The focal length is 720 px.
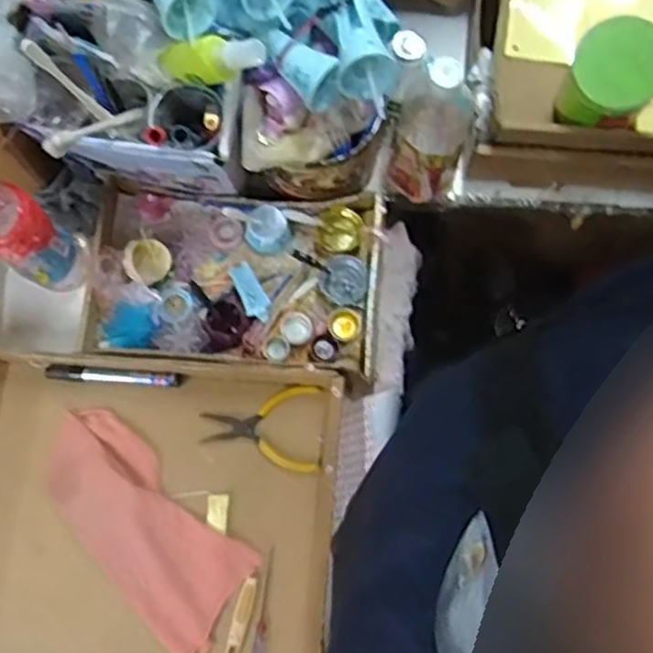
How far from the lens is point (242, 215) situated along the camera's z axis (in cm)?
74.7

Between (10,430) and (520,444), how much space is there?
587 mm

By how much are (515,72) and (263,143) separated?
29.2 cm

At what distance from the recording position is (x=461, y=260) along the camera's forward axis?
1.117 meters

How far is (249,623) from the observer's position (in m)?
0.672

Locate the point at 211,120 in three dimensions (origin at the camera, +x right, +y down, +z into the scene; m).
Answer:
(-0.097, -0.173, 0.609)

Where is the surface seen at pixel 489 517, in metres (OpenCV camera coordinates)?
(0.063, 0.074, 0.278)

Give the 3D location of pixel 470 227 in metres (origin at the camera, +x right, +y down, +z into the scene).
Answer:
(0.207, -0.142, 1.038)

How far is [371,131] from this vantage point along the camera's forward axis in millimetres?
682

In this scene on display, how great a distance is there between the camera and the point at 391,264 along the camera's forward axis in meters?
0.758

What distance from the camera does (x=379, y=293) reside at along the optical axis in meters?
0.723

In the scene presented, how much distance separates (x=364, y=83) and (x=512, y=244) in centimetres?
52.0

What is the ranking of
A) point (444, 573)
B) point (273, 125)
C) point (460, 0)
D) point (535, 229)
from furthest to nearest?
point (535, 229), point (460, 0), point (273, 125), point (444, 573)

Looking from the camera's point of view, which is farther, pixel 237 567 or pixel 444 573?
pixel 237 567

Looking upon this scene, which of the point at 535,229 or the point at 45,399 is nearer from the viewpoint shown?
the point at 45,399

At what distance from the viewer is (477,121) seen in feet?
2.457

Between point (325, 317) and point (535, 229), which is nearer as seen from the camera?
point (325, 317)

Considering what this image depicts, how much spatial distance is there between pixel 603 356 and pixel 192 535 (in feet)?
1.739

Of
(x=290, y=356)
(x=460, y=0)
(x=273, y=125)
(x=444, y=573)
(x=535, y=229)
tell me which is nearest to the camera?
(x=444, y=573)

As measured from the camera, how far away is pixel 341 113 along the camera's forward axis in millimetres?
663

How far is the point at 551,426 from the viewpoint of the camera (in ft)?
0.876

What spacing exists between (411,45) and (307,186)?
0.165 m

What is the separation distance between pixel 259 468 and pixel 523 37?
0.526 metres
